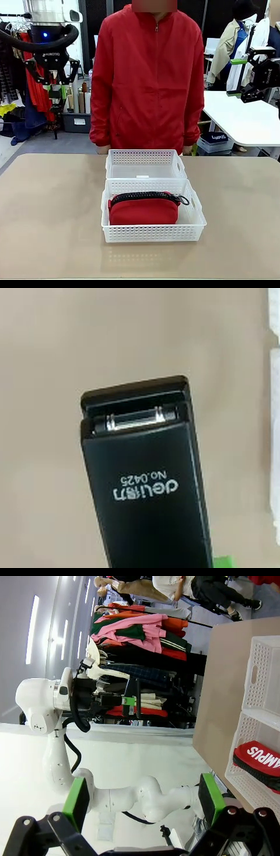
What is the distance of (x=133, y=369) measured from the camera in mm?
500

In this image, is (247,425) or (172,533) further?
(247,425)

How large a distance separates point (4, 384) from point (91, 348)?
0.105 meters

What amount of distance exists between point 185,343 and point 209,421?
9.1 cm

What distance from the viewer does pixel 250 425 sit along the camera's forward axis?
520 millimetres

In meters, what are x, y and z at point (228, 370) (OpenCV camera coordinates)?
(0.094, -0.062, 0.500)

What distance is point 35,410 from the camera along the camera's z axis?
0.515 m

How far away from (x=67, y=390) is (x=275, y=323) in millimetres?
228

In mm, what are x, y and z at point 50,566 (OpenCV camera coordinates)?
(-116, 175, 582)

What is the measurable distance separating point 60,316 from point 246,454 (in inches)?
10.11

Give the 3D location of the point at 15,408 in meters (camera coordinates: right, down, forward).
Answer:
(-0.138, -0.022, 0.513)

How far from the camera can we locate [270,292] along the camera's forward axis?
1.465 feet

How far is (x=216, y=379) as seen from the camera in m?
0.504

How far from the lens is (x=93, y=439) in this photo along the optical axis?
0.374ft

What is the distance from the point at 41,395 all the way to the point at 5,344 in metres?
0.068

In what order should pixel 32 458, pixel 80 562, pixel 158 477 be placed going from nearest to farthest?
1. pixel 158 477
2. pixel 32 458
3. pixel 80 562

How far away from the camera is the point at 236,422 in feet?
1.705

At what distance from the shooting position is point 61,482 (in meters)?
0.543

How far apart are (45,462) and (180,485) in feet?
1.434

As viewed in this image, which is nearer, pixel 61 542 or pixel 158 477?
pixel 158 477

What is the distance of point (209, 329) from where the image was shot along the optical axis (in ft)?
1.595

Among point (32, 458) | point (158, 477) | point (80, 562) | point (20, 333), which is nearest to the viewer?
point (158, 477)

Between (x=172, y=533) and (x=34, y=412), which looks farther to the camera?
(x=34, y=412)
